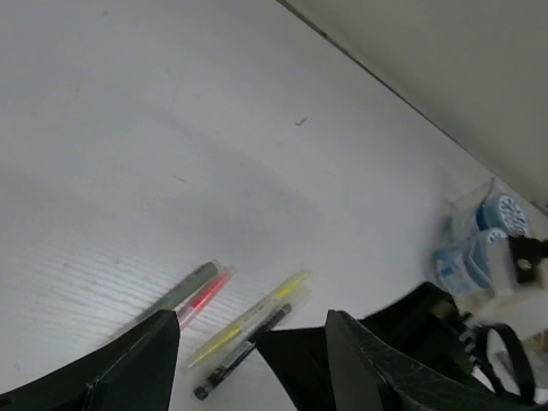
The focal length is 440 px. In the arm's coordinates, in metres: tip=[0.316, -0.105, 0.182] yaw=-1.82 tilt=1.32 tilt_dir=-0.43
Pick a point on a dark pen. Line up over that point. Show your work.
Dark pen: pixel (246, 348)
Going straight down, the gripper lands at: (100, 377)
Offset right in the image ≈ 0.107 m
Offset up in the image ≈ 0.030 m
Image right, in the arm's axes = (cos(yaw), sin(yaw)) = (cos(-1.82), sin(-1.82)) = (-0.247, -0.969)
Image up, in the arm's axes = (-sin(yaw), cos(yaw)) = (0.969, -0.247)
Move = offset right × image right + offset up × image up = 0.107 × (-0.247, -0.969) + 0.030 × (0.969, -0.247) = (0.003, -0.111) m
Target = tip + move = (0.316, -0.105) + (0.003, -0.111) = (0.319, -0.216) m
Length of the move = √(0.003² + (-0.111)²) = 0.111 m
Lined up to begin with (within 0.02 m)? 0.111 ≥ 0.02, so no
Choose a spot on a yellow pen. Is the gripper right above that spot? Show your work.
Yellow pen: pixel (261, 309)
Going straight down, the gripper lands at: (100, 377)
Offset right in the image ≈ 0.122 m
Offset up in the image ≈ 0.065 m
Image right, in the arm's axes = (cos(yaw), sin(yaw)) = (cos(-1.82), sin(-1.82)) = (-0.247, -0.969)
Image up, in the arm's axes = (-sin(yaw), cos(yaw)) = (0.969, -0.247)
Move = offset right × image right + offset up × image up = 0.122 × (-0.247, -0.969) + 0.065 × (0.969, -0.247) = (0.033, -0.134) m
Target = tip + move = (0.316, -0.105) + (0.033, -0.134) = (0.349, -0.239) m
Length of the move = √(0.033² + (-0.134)²) = 0.138 m
Lined up (within 0.02 m)? 0.138 ≥ 0.02, so no
